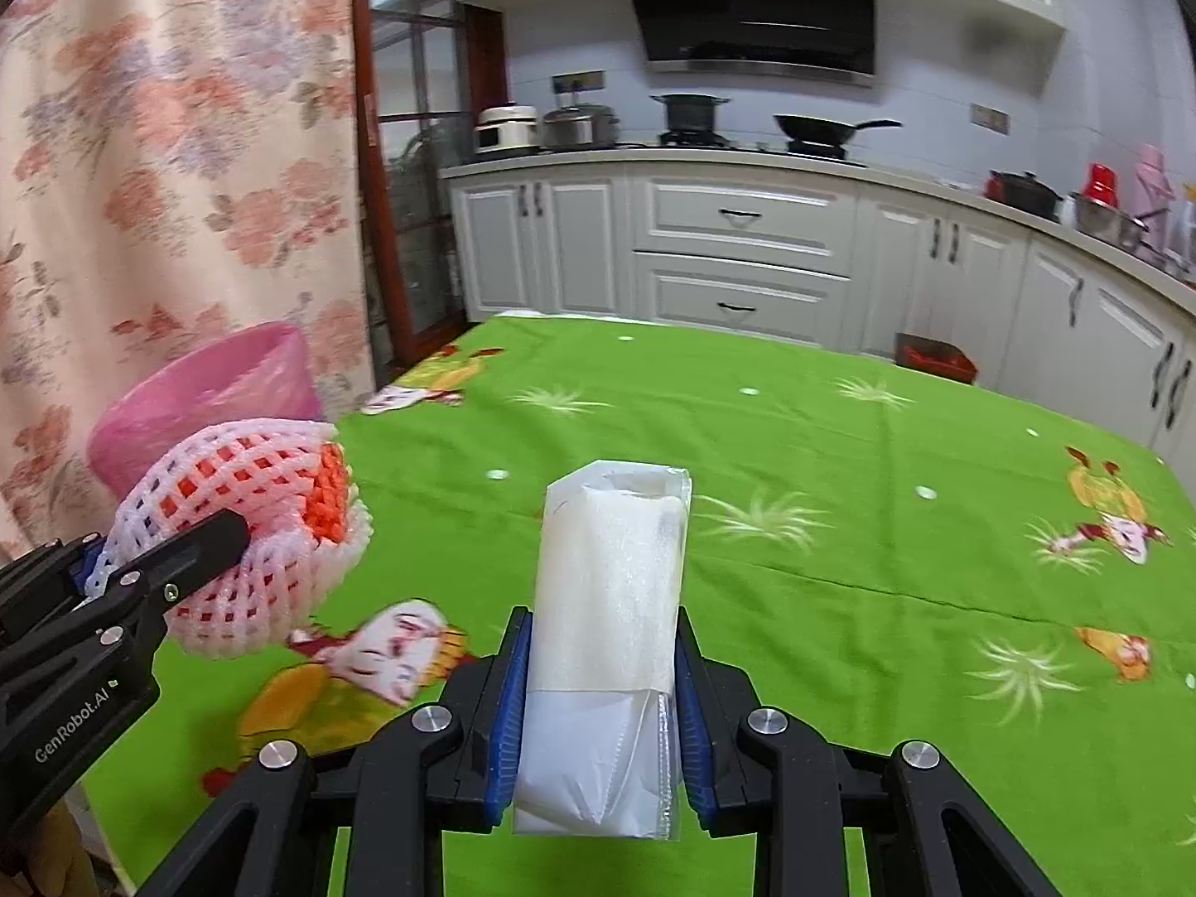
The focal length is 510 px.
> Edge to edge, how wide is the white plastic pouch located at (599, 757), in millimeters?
29 mm
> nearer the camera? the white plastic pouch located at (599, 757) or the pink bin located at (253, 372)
That would be the white plastic pouch.
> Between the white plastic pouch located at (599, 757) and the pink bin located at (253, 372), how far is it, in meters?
~0.374 m
